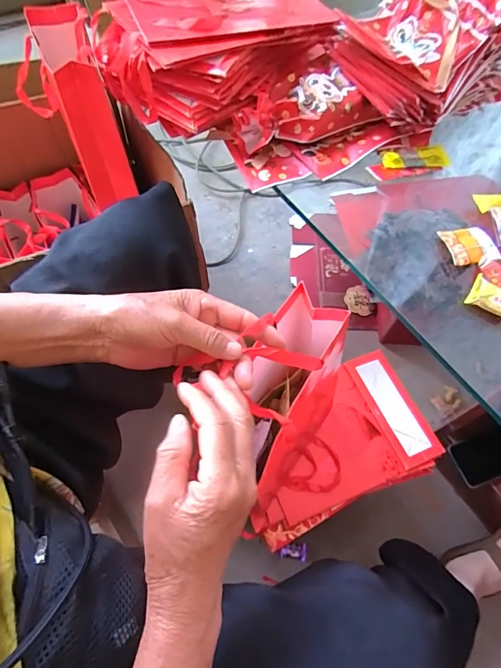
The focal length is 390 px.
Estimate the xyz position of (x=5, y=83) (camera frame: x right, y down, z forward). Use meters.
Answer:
(-0.553, -0.570, 0.907)

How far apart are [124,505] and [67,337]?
497 millimetres

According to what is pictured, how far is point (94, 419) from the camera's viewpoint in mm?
439

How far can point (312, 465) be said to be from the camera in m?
0.571

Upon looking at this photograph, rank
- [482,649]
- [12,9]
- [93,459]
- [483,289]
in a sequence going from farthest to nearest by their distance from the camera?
1. [12,9]
2. [482,649]
3. [93,459]
4. [483,289]

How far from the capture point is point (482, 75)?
20.64 inches

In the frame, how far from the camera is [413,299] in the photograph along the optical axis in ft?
2.333

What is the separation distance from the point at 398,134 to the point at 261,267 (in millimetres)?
565

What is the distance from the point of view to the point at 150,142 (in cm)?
65.7

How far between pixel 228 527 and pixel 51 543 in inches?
5.58

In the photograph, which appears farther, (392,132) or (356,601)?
(392,132)

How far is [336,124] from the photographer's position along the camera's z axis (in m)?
0.503

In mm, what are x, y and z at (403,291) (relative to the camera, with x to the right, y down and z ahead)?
(283, -79, 709)

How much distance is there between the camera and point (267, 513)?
544mm

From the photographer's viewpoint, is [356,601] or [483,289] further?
[483,289]

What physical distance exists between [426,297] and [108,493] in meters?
0.669

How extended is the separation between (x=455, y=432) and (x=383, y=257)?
13.52 inches

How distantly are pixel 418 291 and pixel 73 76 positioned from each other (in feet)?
2.044

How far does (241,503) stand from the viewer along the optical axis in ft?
0.823

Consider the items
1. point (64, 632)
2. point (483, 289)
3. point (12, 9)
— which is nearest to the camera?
point (64, 632)

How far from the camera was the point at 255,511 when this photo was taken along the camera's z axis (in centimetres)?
54.7

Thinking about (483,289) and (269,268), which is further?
(269,268)

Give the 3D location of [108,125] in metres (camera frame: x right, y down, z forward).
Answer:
(-0.202, -0.299, 0.568)
